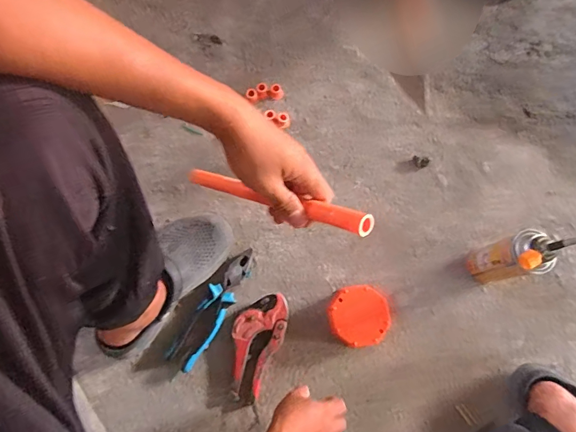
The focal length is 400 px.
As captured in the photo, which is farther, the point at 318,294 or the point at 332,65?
the point at 332,65

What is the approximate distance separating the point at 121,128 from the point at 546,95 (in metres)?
0.888

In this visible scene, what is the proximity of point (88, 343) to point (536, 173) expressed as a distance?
35.68 inches

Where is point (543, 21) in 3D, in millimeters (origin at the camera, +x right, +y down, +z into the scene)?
(577, -439, 875)

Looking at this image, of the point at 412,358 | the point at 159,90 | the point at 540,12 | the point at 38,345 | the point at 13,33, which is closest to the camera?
the point at 13,33

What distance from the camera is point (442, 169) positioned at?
0.797 metres

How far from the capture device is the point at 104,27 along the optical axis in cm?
29.0

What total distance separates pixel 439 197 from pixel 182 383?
58.4 cm

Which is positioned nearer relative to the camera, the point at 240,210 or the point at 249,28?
the point at 240,210

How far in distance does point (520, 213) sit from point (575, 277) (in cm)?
15.1

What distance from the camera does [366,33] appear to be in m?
0.872

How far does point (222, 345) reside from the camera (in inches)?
28.52

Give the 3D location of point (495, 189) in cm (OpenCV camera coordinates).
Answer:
(41.3, -5.3, 78.6)

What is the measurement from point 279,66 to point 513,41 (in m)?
0.522

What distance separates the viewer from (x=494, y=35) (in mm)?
863

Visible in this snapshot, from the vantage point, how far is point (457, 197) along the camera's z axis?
2.562ft

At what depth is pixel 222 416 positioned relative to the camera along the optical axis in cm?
70.3

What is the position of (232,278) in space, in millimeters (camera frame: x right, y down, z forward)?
(-100, 111, 735)

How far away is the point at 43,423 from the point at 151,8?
0.842 m

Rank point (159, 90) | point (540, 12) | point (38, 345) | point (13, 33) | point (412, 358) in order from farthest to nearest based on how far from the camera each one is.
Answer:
1. point (540, 12)
2. point (412, 358)
3. point (38, 345)
4. point (159, 90)
5. point (13, 33)

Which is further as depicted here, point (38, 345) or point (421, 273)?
point (421, 273)

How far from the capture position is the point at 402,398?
2.326ft

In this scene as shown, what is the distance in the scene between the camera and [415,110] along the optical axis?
827 mm
